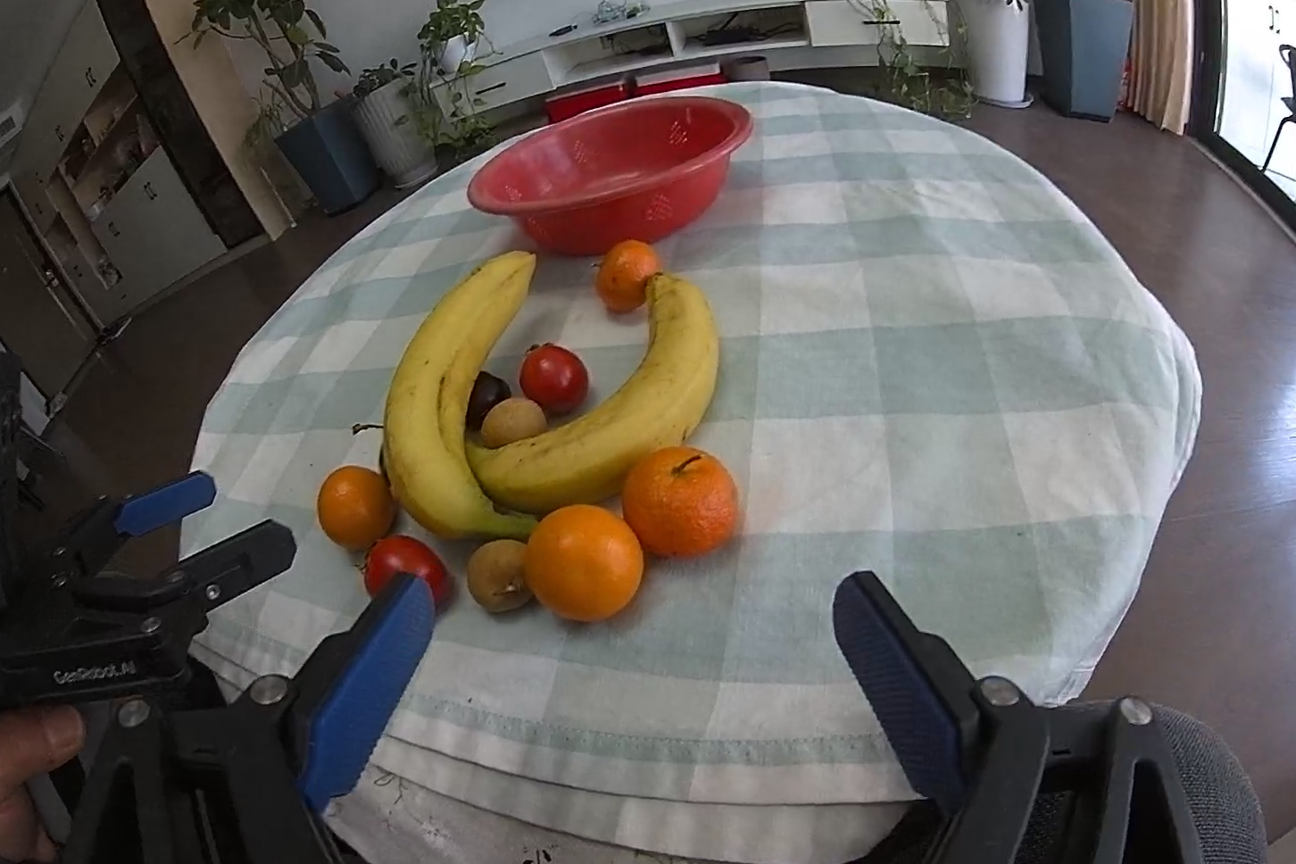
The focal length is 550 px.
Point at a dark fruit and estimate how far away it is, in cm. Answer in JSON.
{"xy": [492, 390], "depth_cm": 25.1}
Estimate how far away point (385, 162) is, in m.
2.10
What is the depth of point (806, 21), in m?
1.44
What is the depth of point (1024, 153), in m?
1.20
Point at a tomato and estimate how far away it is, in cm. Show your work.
Position in the image: (551, 374)
Edges: (526, 356), (583, 401)
Size in pixels = √((583 - 526)² + (401 - 356)²) = 73 px
Actual size ≈ 3.3 cm
Depth = focal length · actual size / size in pixels = 550 · 3.3 / 73 = 24.9 cm
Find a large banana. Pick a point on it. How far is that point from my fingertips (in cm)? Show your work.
Where the fingertips would meet: pixel (634, 578), depth ≈ 12.9 cm
Large banana: pixel (585, 458), depth ≈ 19.7 cm
Forward = object depth - fingertip depth = 19.7 - 12.9 = 6.8 cm
Right of the fingertips ≈ -1.7 cm
Down from the fingertips ≈ -2.6 cm
Total distance = √(forward² + right² + down²) = √(6.8² + (-1.7)² + (-2.6)²) = 7.5 cm
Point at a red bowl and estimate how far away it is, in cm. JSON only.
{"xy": [616, 164], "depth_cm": 40.3}
